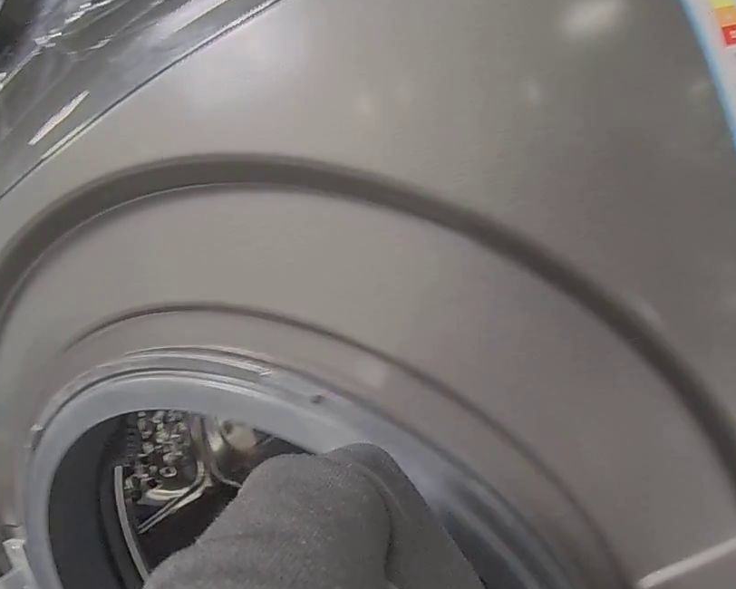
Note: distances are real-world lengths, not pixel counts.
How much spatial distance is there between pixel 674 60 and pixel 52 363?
0.903ft

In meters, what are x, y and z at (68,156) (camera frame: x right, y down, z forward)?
(-0.119, -0.058, 0.166)

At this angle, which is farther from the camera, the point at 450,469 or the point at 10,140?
the point at 10,140

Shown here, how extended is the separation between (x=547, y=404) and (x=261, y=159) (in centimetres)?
11.5

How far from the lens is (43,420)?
20.7 centimetres

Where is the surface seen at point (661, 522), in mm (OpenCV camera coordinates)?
(94, 70, 127)

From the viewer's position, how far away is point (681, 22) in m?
0.103

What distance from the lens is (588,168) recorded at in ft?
0.383

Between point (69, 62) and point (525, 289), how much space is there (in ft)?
0.613

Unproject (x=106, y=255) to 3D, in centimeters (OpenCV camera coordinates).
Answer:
(-10.8, -1.7, 17.9)

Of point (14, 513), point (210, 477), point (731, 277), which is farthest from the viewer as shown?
point (210, 477)

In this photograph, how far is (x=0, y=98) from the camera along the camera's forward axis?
0.167m

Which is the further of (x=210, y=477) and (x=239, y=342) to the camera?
(x=210, y=477)

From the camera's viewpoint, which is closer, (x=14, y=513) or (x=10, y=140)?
(x=10, y=140)

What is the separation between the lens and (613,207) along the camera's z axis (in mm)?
116

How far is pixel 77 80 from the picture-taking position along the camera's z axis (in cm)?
15.8

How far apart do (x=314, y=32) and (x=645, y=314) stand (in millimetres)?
123

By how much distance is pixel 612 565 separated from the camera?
0.441 feet

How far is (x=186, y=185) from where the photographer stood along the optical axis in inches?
6.21

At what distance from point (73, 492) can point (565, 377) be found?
273 millimetres

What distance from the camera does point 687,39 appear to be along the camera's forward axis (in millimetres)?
103

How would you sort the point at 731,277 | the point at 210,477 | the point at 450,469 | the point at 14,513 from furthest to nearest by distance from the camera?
the point at 210,477, the point at 14,513, the point at 450,469, the point at 731,277

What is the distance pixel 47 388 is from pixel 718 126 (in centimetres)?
29.1
